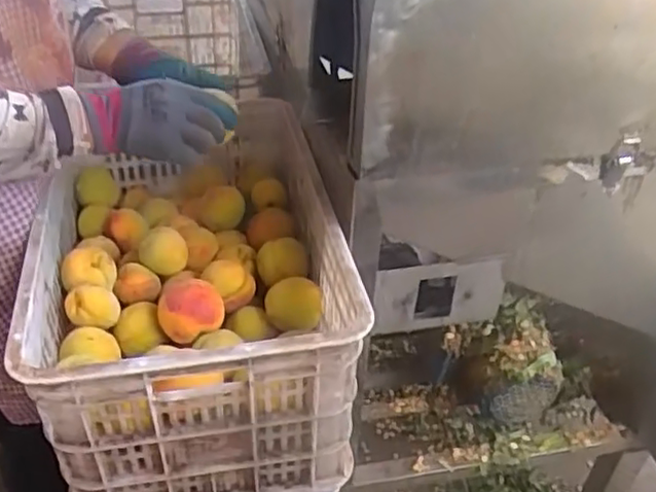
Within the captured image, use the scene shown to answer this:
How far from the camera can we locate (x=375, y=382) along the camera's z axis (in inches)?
50.71

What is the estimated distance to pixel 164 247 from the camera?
845 millimetres

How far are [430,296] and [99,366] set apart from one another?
0.485 m

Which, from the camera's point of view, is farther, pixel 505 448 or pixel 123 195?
pixel 505 448

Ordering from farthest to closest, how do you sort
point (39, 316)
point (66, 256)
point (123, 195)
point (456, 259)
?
1. point (123, 195)
2. point (456, 259)
3. point (66, 256)
4. point (39, 316)

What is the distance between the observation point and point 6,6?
80.8 centimetres

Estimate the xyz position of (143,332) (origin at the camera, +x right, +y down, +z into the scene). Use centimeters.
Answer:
(-21.9, 10.3, 77.7)

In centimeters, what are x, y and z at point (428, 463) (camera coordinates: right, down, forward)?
(17.1, 37.2, 114.5)

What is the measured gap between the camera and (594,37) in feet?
2.630

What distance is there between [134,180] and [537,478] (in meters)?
1.134

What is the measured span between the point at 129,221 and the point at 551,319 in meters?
0.858

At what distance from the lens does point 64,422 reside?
64.6 centimetres

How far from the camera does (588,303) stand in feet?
3.497

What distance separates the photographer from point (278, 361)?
25.37 inches

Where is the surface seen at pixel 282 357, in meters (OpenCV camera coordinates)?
(-0.044, 0.108, 0.640)

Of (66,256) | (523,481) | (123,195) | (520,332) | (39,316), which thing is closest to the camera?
(39,316)

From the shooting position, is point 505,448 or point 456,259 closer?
point 456,259

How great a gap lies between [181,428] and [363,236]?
12.84 inches

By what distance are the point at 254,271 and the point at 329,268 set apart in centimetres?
14.8

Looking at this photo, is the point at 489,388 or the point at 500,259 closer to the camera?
the point at 500,259

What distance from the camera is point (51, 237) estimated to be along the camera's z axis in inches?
31.45

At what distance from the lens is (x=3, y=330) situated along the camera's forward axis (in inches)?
31.00

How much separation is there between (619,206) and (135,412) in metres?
0.684
